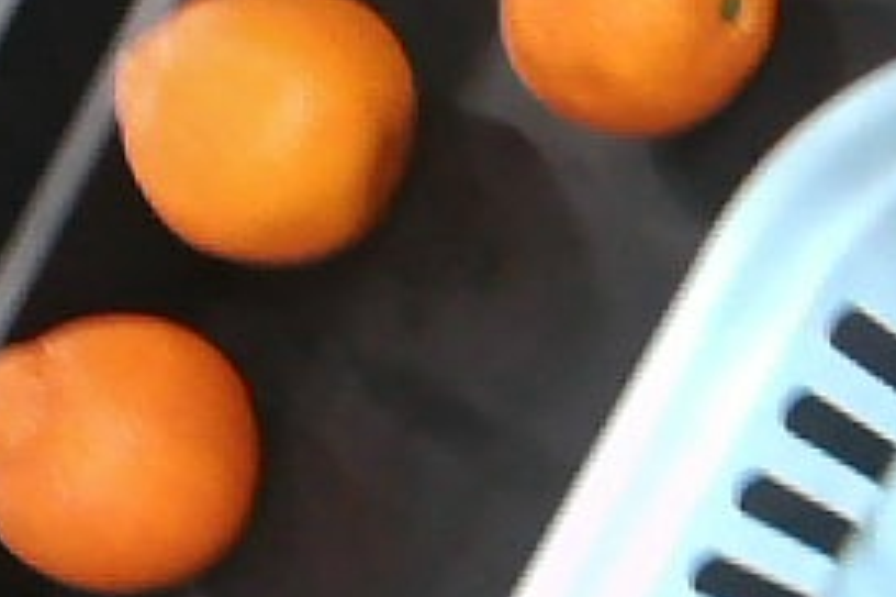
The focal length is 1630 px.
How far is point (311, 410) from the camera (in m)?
0.56
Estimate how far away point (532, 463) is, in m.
0.48
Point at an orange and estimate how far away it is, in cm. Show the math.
Position in the image: (261, 100)
Edges: (120, 120), (413, 120)
Span in pixels = 413 - 120 = 293 px
Real span ≈ 9.2 cm
Distance = focal length * real span / span in pixels = 1630 * 9.2 / 293 = 51.2 cm
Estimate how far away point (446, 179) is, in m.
0.54
